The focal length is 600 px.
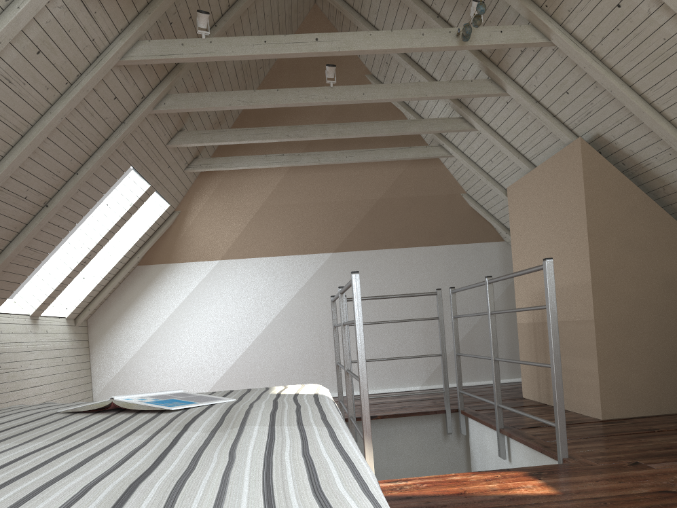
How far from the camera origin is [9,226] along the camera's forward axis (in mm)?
3078

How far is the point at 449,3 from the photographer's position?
132 inches

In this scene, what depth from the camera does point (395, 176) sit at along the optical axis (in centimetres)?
513

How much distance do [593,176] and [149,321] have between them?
3734mm

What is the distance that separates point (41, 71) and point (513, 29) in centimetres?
209

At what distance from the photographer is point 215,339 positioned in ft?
17.2

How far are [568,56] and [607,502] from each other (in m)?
2.08

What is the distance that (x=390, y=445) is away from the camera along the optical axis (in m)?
4.23

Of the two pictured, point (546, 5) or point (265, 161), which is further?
point (265, 161)

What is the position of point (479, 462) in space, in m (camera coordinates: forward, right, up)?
(3.66, 0.90, -1.31)

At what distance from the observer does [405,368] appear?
5.32 meters

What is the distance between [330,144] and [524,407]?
2526 millimetres

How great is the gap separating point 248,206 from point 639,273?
307 cm

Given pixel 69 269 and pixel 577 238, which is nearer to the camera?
pixel 577 238

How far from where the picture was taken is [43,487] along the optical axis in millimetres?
558

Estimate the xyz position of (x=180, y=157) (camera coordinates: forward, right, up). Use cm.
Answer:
(435, -112, 68)

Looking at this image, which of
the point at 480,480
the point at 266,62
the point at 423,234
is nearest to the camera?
the point at 480,480

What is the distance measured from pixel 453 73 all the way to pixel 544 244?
122cm

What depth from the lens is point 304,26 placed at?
4.51m

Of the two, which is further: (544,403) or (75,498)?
(544,403)

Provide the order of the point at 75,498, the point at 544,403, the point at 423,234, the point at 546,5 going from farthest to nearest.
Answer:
the point at 423,234, the point at 544,403, the point at 546,5, the point at 75,498

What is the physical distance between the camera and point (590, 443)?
2.61 metres

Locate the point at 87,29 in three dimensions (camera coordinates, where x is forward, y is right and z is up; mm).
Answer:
(2553, -1015, 900)
